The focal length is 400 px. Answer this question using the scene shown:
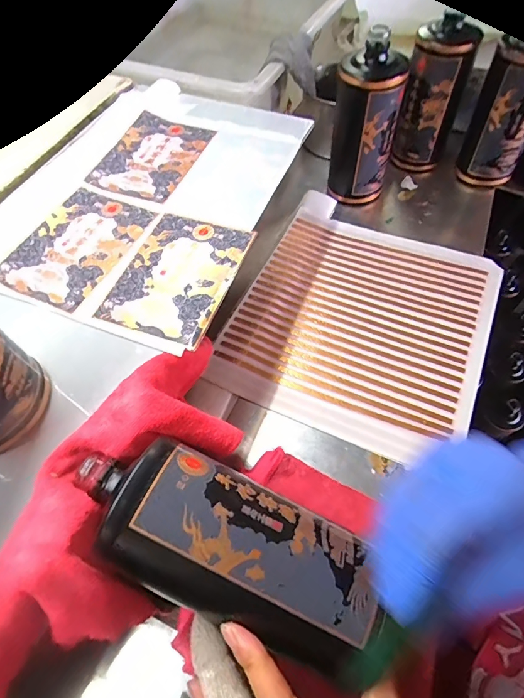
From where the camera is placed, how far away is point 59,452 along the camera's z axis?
9.80 inches

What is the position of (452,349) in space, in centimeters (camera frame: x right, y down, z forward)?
(21.0, 0.0, 43.7)

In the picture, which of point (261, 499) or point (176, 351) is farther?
point (176, 351)

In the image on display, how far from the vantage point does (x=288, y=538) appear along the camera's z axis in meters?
0.220

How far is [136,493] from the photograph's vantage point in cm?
21.3

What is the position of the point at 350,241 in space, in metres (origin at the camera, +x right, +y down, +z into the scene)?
(0.123, -0.149, 0.547)

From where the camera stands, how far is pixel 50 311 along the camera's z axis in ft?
1.099

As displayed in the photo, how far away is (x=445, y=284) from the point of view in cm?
48.8

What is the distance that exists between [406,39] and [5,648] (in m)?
0.781

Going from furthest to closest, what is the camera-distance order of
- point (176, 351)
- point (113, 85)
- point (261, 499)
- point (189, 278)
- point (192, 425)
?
point (113, 85)
point (189, 278)
point (176, 351)
point (192, 425)
point (261, 499)

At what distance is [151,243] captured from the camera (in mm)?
374

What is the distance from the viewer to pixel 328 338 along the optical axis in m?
0.455

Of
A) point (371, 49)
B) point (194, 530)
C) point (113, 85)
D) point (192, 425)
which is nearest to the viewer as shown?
point (194, 530)

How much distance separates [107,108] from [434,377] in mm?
506

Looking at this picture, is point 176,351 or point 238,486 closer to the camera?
point 238,486

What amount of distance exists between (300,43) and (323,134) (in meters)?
0.125

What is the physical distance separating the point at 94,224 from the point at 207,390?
200mm

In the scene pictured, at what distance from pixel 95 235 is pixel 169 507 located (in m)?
0.280

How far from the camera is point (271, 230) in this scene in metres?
0.574

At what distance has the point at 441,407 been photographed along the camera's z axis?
399 millimetres

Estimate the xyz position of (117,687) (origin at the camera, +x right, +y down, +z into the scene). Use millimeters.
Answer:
(-108, 255, 298)

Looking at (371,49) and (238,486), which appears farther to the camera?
(371,49)

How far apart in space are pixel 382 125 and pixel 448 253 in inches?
7.15
